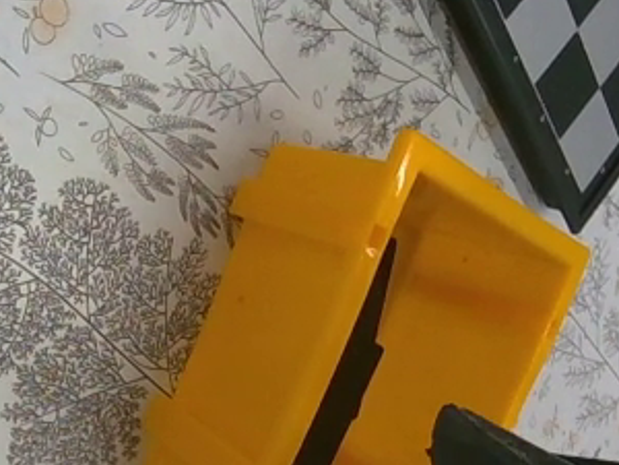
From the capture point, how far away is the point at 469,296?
355 mm

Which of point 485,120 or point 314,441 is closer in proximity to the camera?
point 314,441

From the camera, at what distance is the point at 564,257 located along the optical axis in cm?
32.5

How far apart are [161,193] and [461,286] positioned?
14.1 centimetres

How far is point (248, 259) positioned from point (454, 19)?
0.147m

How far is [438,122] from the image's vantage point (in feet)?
1.252

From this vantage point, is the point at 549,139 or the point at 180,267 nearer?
the point at 180,267

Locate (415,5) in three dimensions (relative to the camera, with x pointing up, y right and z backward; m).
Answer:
(0.094, 0.043, -0.358)

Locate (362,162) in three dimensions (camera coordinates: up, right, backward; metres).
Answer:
(0.022, 0.016, -0.271)

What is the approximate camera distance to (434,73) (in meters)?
0.374

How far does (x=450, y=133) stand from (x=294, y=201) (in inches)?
5.06

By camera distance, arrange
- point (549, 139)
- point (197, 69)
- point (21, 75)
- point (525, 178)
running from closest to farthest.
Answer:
point (21, 75), point (197, 69), point (549, 139), point (525, 178)

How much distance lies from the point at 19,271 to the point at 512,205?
17.3 cm

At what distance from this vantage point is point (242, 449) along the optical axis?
25.9 cm

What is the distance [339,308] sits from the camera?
0.255 m

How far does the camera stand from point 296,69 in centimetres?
32.5

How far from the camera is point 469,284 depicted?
0.357 m

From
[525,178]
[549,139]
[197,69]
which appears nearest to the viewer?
[197,69]

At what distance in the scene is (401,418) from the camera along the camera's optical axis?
1.168 feet

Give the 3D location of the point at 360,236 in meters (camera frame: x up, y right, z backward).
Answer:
(-0.002, 0.015, -0.256)

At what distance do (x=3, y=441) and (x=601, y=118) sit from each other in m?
0.319

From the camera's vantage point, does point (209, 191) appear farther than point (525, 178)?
No

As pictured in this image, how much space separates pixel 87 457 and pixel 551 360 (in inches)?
11.44
